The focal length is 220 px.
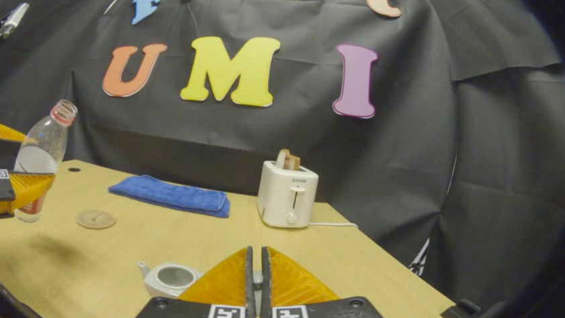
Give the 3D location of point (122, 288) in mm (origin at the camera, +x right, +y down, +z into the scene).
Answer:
(-202, 195, 181)

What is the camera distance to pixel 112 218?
1.177ft

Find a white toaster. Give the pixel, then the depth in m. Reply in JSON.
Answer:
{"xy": [287, 193], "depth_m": 0.545}

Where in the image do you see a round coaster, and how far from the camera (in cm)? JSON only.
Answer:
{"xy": [95, 219], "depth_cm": 32.4}

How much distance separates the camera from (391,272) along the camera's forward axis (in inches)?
13.46

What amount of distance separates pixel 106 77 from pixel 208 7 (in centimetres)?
57.6

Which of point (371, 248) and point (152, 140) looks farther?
point (152, 140)

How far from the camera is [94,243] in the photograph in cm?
25.0

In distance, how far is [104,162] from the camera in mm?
736

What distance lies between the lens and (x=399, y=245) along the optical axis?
2.436ft

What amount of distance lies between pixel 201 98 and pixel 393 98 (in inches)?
27.08

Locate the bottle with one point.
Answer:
(39, 158)

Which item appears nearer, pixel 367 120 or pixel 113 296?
pixel 113 296

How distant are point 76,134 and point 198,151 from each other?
2.227 ft

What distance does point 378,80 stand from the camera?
2.273 ft

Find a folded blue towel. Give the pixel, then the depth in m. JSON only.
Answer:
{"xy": [171, 195], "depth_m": 0.559}

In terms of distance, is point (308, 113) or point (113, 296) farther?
point (308, 113)

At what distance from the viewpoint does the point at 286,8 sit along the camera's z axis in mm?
699

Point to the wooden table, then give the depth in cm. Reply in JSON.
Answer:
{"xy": [364, 281], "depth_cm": 31.2}

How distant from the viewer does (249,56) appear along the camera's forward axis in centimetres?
71.2

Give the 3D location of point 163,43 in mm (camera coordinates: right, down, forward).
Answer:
(-469, -558, 699)

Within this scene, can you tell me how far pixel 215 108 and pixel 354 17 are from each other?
0.70 meters
